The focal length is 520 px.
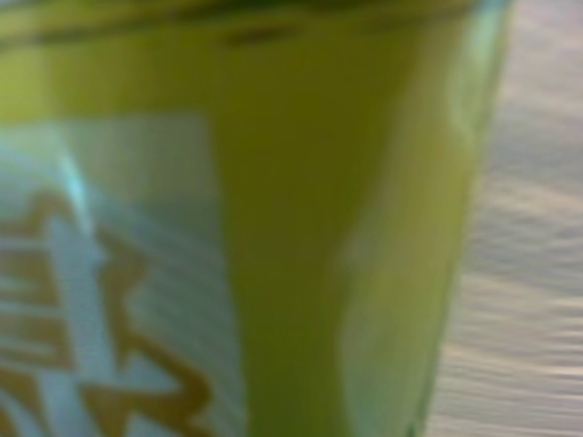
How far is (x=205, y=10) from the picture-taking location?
0.305 ft

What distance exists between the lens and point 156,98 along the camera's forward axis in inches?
3.88

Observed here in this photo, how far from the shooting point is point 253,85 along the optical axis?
3.85 inches

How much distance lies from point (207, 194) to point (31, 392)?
0.208 feet

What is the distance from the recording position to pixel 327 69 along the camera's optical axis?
97mm

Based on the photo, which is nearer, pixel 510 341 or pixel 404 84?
pixel 404 84

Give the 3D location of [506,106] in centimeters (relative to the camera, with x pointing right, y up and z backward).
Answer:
(4.3, 2.3, -10.9)

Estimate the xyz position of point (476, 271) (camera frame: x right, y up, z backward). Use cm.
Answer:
(4.3, -1.2, -12.4)

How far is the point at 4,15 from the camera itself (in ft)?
0.300

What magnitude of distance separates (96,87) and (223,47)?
2.5cm

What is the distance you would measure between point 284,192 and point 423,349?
5.3 cm

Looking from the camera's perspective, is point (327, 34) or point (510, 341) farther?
point (510, 341)

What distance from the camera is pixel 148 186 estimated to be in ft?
0.343

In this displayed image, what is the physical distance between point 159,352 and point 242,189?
0.141 feet

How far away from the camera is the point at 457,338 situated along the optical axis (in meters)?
0.131

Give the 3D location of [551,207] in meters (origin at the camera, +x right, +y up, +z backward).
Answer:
(0.057, 0.002, -0.119)

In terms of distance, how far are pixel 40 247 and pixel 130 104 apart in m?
0.038

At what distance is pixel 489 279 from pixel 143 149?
0.276 ft

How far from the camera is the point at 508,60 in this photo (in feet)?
0.347

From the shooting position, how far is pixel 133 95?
0.098 metres

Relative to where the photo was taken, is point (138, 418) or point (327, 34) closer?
point (327, 34)
